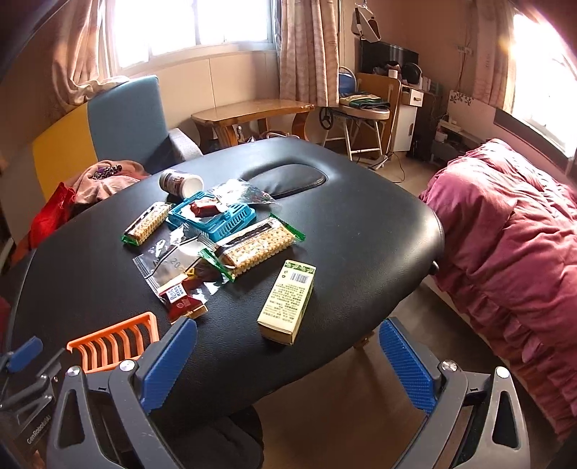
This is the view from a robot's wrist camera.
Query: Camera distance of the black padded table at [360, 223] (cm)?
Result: 31.3cm
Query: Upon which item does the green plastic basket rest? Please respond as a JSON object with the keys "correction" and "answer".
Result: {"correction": "The plastic basket is blue, not green.", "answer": "It rests on the black padded table."}
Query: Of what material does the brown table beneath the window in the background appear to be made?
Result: Wood
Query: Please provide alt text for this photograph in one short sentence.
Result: Packaged snacks and assorted items lie on a padded table in a sunlit room with a bed.
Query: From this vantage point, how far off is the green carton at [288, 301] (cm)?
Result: 18.8cm
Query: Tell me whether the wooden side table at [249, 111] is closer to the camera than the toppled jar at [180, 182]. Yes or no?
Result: No
